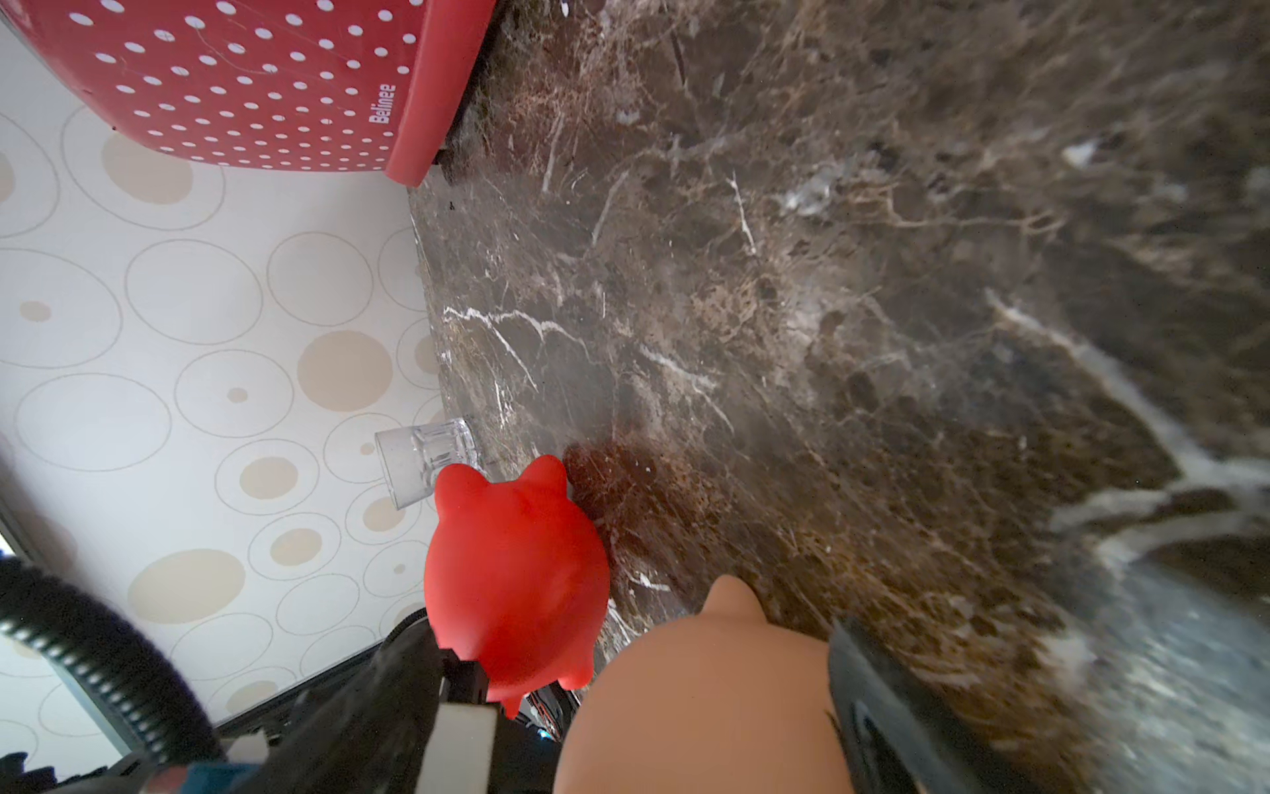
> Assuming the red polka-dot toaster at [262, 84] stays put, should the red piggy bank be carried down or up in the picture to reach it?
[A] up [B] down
[A]
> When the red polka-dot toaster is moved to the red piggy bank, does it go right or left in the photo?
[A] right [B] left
[A]
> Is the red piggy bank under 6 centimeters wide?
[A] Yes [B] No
[B]
